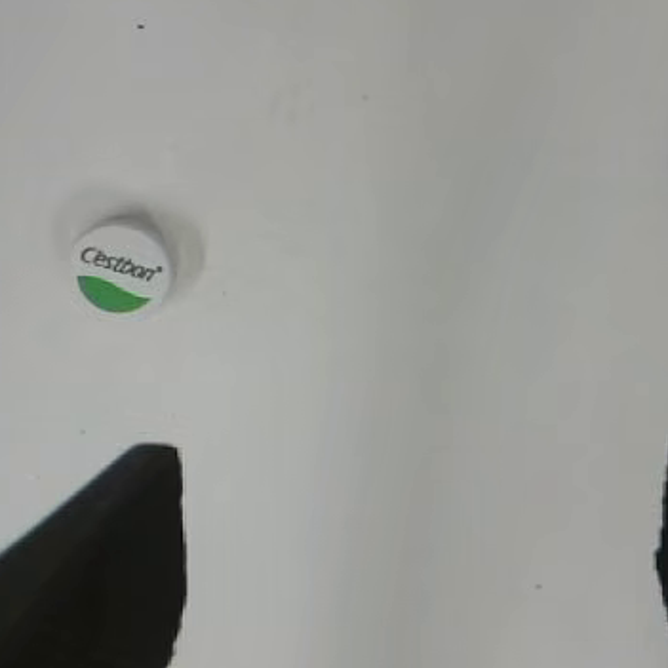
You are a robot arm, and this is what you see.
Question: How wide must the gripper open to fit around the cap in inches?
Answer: 1.1

